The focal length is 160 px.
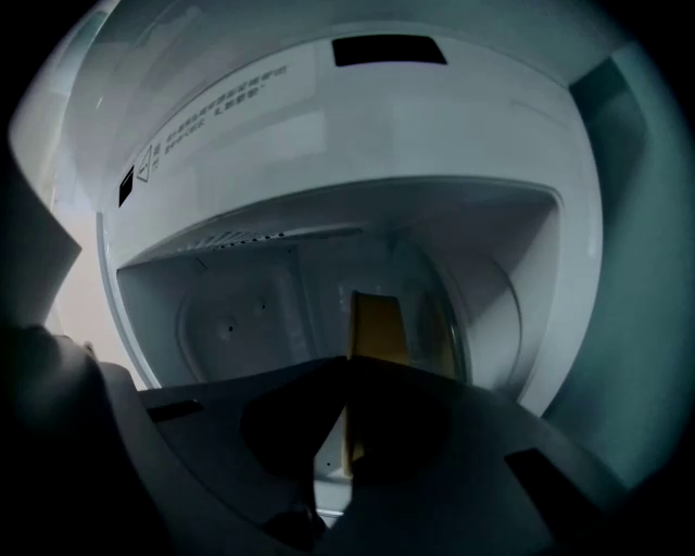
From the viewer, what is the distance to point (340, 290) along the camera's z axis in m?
0.286

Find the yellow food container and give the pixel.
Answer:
(380, 327)

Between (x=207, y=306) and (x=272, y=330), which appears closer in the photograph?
(x=207, y=306)

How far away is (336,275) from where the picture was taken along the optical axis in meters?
0.282

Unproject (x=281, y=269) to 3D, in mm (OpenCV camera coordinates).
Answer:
(-113, -10, 261)

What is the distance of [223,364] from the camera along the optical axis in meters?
0.136

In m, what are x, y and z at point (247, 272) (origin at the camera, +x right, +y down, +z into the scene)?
(-0.132, -0.005, 0.191)

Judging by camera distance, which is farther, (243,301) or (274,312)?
(274,312)

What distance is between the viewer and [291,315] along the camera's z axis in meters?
0.278

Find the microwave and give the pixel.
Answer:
(327, 110)

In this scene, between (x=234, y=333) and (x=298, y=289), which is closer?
(x=234, y=333)

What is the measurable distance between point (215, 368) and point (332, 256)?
8.77 inches

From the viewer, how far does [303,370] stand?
0.255 ft

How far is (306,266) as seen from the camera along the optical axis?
28.5 cm

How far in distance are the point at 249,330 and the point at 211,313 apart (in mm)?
60

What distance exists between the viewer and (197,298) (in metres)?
0.118

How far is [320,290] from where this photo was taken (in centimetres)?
29.2

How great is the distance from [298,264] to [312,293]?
59mm

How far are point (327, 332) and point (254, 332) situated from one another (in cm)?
14.5
